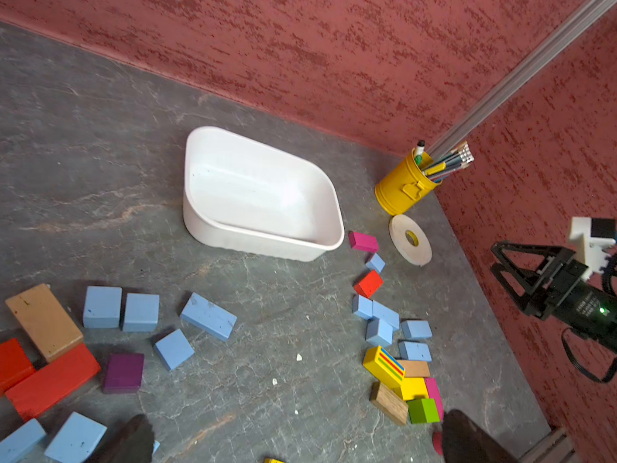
> Distance from camera: which is greater, the white tub near (x=262, y=202) or the wood block near (x=52, y=330)?
Of the white tub near (x=262, y=202) and the wood block near (x=52, y=330), the more distant from the viewpoint is the white tub.
> Estimate how far from the lens the purple block near (x=125, y=370) is.
The picture puts the purple block near (x=125, y=370) at a depth of 10.6 inches.
> Tell me how long the wood block near (x=52, y=330) is, end to end.
The maximum extent of the wood block near (x=52, y=330) is roughly 2.4 inches.
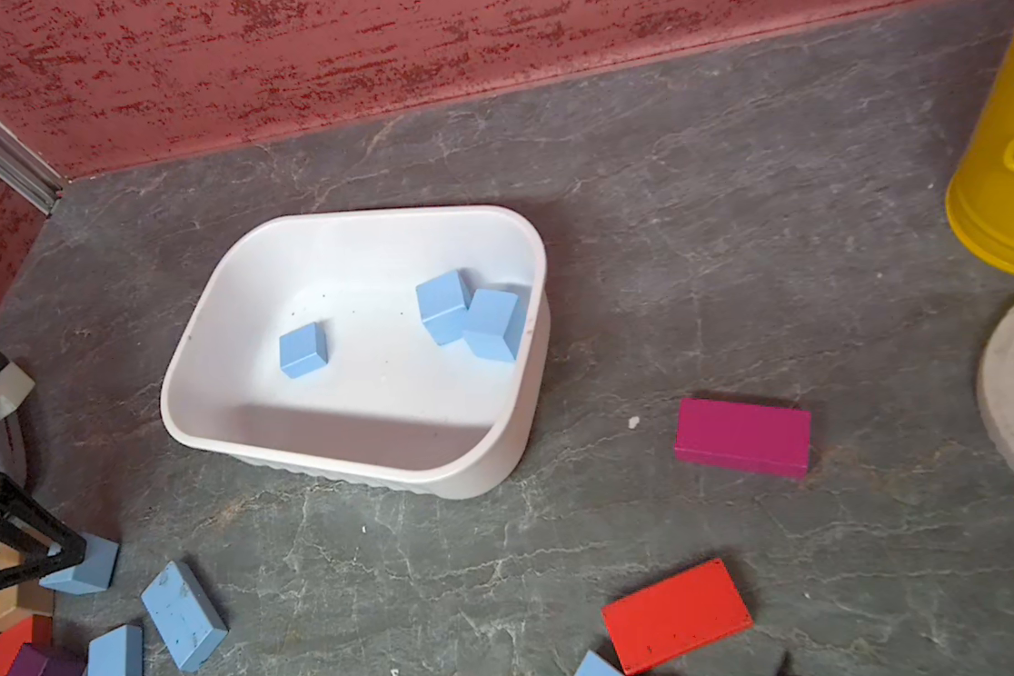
> Estimate how far from the lens the magenta block near (x=731, y=436) is.
The picture puts the magenta block near (x=731, y=436) at a depth of 12.0 inches.
> Tell me how long the red block near (x=689, y=610) is, end to end.
The maximum extent of the red block near (x=689, y=610) is roughly 2.3 inches.
